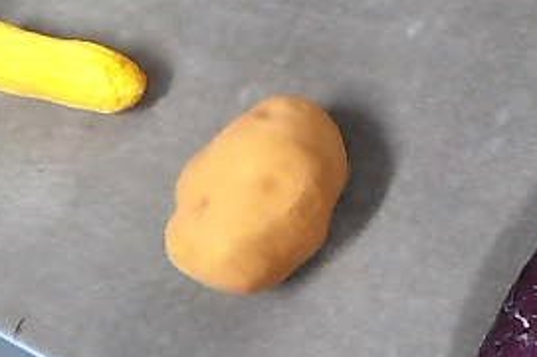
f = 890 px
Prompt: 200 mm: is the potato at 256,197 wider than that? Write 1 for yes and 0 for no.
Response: 0

